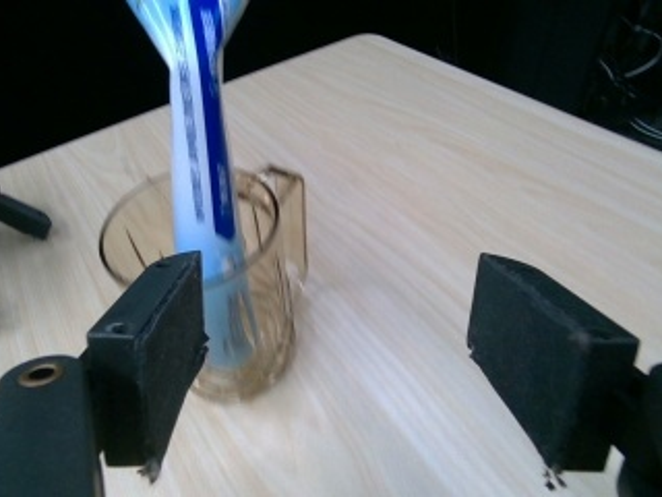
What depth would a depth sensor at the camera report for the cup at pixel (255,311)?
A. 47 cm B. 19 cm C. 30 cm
B. 19 cm
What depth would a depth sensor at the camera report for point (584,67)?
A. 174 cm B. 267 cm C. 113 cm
C. 113 cm
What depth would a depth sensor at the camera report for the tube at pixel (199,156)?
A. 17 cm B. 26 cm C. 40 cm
A. 17 cm
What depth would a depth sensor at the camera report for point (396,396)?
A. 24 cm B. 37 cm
A. 24 cm
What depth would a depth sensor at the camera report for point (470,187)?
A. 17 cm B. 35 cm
B. 35 cm
